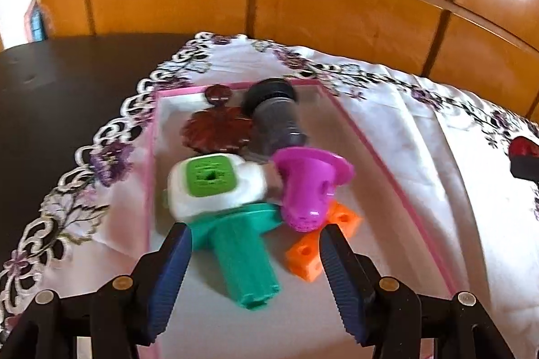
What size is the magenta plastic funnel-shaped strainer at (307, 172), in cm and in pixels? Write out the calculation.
Physical size: about 4.7 cm
Edges: (282, 215), (322, 150)
Size in pixels = sqrt((322 - 282)^2 + (215 - 150)^2) = 76 px
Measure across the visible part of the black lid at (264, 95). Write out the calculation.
Physical size: about 5.0 cm
Edges: (242, 103), (292, 86)
Size in pixels = sqrt((292 - 242)^2 + (103 - 86)^2) = 53 px
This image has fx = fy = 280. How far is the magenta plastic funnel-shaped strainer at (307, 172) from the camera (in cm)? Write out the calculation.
Depth = focal length * physical size / size in pixels = 280 * 4.7 / 76 = 17.3 cm
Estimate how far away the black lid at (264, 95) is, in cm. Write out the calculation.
Depth = focal length * physical size / size in pixels = 280 * 5.0 / 53 = 26.4 cm
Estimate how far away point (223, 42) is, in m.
0.45
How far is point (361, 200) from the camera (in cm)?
22.4
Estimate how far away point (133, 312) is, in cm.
6.2
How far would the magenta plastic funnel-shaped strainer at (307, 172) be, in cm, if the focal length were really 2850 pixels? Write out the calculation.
Depth = focal length * physical size / size in pixels = 2850 * 4.7 / 76 = 176.2 cm
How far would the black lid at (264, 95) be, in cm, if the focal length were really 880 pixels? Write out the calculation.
Depth = focal length * physical size / size in pixels = 880 * 5.0 / 53 = 83.0 cm
